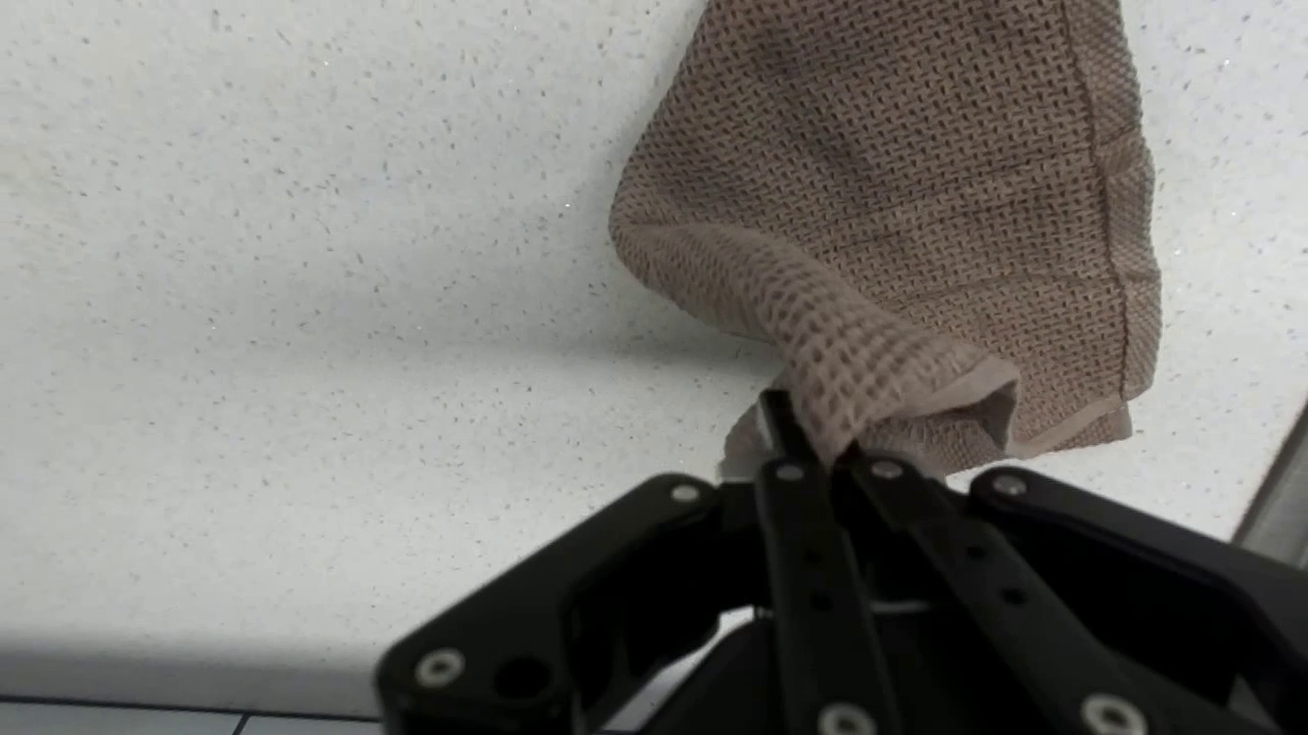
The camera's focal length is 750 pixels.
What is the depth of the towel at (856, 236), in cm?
27.8
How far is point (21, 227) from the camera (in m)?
0.33
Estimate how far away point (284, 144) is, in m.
0.30
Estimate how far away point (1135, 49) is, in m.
0.26
